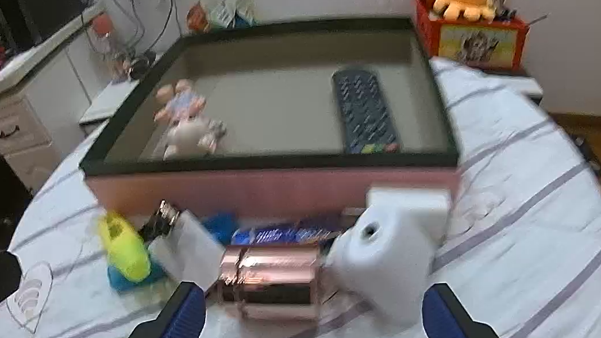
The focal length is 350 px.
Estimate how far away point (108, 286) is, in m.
0.23
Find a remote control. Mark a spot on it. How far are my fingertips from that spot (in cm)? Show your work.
Where the fingertips would meet: at (315, 295), depth ≈ 12.9 cm
Remote control: at (365, 110), depth ≈ 29.7 cm
Forward = object depth - fingertip depth = 29.7 - 12.9 = 16.8 cm
Right of the fingertips ≈ 4.4 cm
Down from the fingertips ≈ -11.2 cm
Distance = √(forward² + right² + down²) = √(16.8² + 4.4² + (-11.2)²) = 20.7 cm
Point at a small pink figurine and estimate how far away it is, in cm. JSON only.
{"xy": [185, 120], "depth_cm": 28.7}
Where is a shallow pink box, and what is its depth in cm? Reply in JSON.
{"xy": [273, 188], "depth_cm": 23.0}
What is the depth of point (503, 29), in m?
0.85
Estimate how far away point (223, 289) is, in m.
0.19
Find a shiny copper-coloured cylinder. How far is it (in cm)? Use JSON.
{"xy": [273, 277], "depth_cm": 18.4}
